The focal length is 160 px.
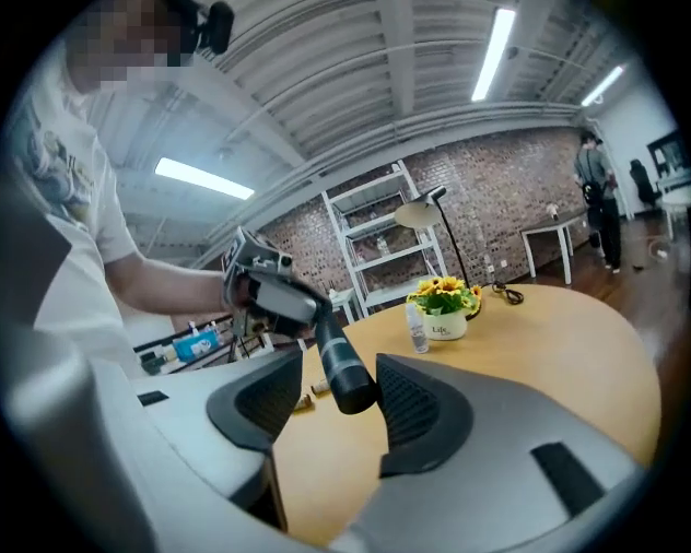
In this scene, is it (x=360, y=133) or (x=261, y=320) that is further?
(x=360, y=133)

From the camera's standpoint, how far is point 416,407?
0.064 meters

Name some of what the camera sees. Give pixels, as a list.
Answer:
- grey band [344, 365]

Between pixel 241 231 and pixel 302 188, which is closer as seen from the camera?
pixel 241 231

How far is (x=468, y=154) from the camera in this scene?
71.98 inches

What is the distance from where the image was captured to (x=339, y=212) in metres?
2.247

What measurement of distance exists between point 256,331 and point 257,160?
2.769 metres

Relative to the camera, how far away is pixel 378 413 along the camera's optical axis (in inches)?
10.35

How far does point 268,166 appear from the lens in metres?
2.181

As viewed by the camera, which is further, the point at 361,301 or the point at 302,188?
the point at 302,188

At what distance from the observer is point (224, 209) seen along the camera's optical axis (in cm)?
268.2

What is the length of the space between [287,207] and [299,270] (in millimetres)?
1161

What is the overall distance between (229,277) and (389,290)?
208.0cm

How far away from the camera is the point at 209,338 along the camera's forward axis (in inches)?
51.16

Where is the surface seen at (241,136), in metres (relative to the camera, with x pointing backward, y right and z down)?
(-1.421, -1.274, -1.714)

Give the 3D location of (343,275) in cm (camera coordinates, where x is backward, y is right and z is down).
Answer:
(-258.5, -2.6, -0.9)

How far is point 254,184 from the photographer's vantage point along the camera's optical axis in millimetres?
2401

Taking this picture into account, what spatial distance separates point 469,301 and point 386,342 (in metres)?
0.297
